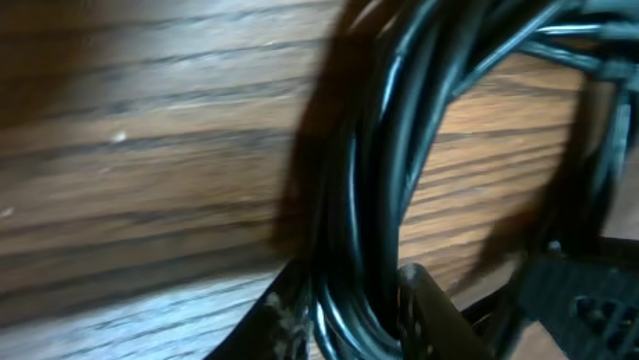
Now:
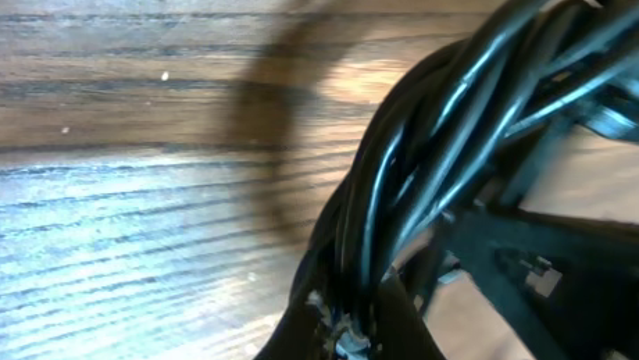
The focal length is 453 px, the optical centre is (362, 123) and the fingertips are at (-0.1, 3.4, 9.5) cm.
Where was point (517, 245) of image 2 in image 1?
[610, 297]
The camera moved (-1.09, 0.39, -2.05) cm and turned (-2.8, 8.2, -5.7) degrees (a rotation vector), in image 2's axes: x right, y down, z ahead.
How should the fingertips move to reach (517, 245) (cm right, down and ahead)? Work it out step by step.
In image 1: (610, 297)
Lens distortion: small
With the camera's turn undone = (610, 297) rotated by (2.8, -8.2, 5.7) degrees = (512, 281)
Disparity in y = 281 - 245 = 36 px
Pixels from centre = 281 - 123 = 158 px
Depth = (focal length * move down - pixels from centre * move ahead) / disparity = (453 * 0.39 - 158 * (-2.05)) / 36 = (176.67 - (-323.9)) / 36 = 500.57 / 36 = 13.9 cm
Right of the camera = (x - centre x) * depth / focal length = (517 - 362) * 13.9 / 453 = 4.8 cm
Down from the camera = (y - centre y) * depth / focal length = (245 - 123) * 13.9 / 453 = 3.7 cm
From the fingertips = (right, down, depth) - fingertips = (4.8, 3.7, 13.9) - (-0.1, 3.4, 9.5) = (4.9, 0.3, 4.4) cm
Between the fingers? no
